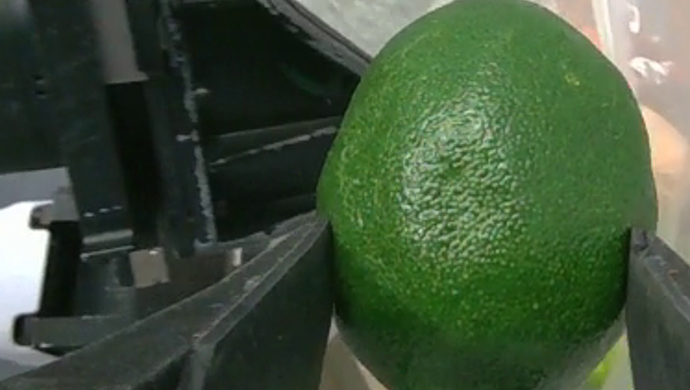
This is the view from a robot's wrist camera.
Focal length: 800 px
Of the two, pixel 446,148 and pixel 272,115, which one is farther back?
Of pixel 446,148 and pixel 272,115, the one farther from the camera is pixel 272,115.
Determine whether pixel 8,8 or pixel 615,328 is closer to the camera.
Between pixel 8,8 and pixel 615,328, the lens is nearest to pixel 615,328.
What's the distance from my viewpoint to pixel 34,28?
From where the picture was taken, pixel 34,28 is about 6.7 inches away.
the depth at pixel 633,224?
The estimated depth of pixel 633,224 from the camera is 5.5 inches.
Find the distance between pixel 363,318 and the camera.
Measured from the camera, pixel 363,318 is 5.7 inches away.
